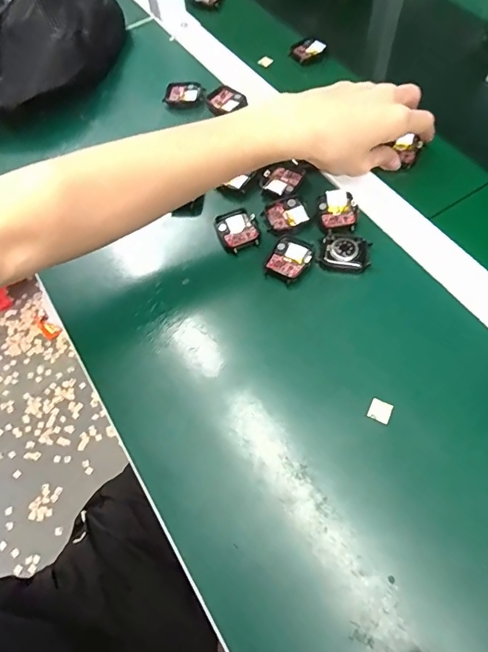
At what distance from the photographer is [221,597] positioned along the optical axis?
29.0 cm

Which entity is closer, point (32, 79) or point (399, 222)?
point (399, 222)

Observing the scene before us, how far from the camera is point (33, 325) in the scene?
127.1cm

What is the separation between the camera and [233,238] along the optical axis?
411 millimetres

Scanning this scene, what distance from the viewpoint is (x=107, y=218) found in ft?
1.09

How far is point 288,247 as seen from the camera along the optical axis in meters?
0.40

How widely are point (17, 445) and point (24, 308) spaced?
41.7 centimetres

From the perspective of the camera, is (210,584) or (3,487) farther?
(3,487)

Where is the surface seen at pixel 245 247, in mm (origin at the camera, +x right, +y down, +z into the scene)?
(2, -74, 407)

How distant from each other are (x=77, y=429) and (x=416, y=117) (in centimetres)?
103.7

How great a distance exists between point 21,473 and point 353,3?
63.72 inches

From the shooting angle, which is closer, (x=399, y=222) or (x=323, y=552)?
(x=323, y=552)

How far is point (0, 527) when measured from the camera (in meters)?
1.01

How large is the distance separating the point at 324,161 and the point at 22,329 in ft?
3.79

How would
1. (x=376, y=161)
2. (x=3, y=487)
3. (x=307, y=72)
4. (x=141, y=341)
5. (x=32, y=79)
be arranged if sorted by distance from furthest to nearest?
(x=3, y=487), (x=307, y=72), (x=32, y=79), (x=376, y=161), (x=141, y=341)

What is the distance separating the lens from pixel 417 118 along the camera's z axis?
388 mm

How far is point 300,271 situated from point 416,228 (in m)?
0.12

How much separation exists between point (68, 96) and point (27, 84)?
0.05m

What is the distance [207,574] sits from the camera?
0.29 metres

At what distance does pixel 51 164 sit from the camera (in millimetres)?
311

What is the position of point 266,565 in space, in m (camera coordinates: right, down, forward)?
(0.016, 0.165, 0.298)

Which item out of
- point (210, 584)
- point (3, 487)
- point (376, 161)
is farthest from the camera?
point (3, 487)

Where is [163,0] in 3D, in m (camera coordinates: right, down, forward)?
(-0.107, -0.438, 0.582)
